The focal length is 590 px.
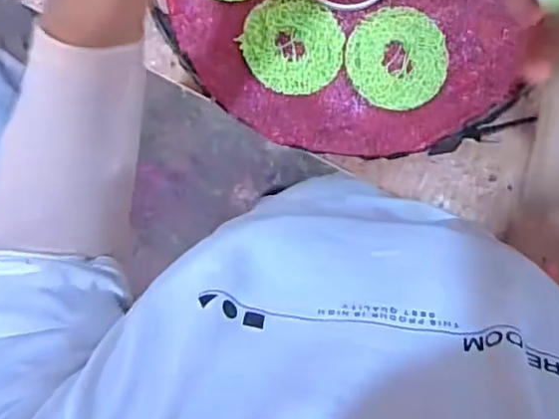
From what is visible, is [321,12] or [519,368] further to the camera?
[321,12]

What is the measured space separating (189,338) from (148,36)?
28.2 centimetres

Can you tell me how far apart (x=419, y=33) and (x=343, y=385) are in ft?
0.999

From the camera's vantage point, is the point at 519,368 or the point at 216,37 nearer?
the point at 519,368

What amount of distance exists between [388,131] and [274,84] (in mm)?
99

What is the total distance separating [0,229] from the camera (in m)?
0.356

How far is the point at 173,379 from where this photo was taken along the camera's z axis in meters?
0.272

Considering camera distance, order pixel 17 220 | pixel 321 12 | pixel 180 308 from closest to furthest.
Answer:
pixel 180 308 → pixel 17 220 → pixel 321 12

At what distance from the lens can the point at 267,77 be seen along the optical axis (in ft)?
1.531

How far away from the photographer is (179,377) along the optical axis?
10.74 inches

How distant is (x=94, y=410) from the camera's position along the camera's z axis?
26.0 centimetres

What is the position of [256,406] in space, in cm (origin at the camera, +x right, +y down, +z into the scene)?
(-0.9, 8.5, 26.3)

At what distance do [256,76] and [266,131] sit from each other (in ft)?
0.149

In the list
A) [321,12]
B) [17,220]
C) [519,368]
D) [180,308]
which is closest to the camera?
[519,368]

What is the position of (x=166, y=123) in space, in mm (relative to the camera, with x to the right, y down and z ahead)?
(-258, -200, 1399)

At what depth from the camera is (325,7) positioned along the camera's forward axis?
0.464 metres

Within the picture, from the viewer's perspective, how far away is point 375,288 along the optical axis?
317 mm

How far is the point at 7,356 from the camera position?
299 mm

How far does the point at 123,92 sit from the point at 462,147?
0.276 meters

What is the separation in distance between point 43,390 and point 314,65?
0.991 feet

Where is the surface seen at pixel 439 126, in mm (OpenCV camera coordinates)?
(130, -67, 467)

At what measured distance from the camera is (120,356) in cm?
28.9

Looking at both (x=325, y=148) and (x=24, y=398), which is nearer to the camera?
(x=24, y=398)
